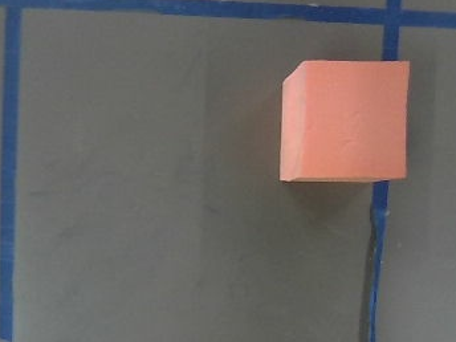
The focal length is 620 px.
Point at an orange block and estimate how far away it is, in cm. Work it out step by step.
Position in the image: (342, 106)
Edges: (344, 61), (344, 180)
Apparent size = 180 - 61 = 119 px
True size ≈ 6.4 cm
Distance from the camera = focal length · true size / apparent size = 620 · 6.4 / 119 = 33.3 cm
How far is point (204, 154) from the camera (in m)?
0.391
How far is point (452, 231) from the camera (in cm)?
40.0
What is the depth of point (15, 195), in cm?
39.2
